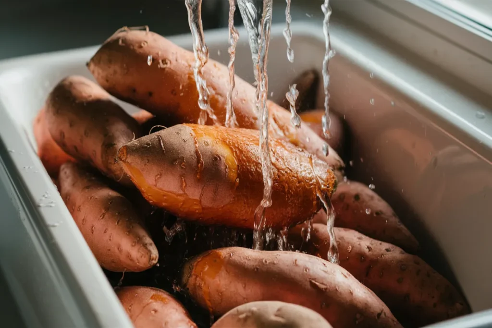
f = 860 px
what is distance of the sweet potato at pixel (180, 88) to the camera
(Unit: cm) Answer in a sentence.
The estimated depth of the sweet potato at pixel (180, 88) from the camera is 58.1 centimetres.
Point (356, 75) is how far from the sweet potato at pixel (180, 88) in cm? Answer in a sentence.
A straight line from the sweet potato at pixel (180, 88) to point (356, 75) would be 15.2 centimetres long.
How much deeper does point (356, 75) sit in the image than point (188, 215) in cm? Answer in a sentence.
Point (356, 75) is farther from the camera than point (188, 215) by 13.9 centimetres.
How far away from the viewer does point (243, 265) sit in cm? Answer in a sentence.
From the lens, point (243, 265) is about 48.8 centimetres away.
